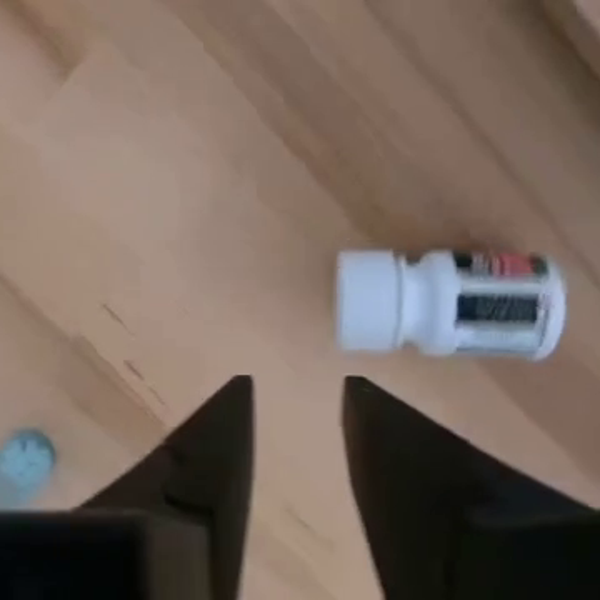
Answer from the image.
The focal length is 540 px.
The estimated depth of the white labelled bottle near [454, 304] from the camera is 164 mm.
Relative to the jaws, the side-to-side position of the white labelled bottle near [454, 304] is 51 mm to the right.
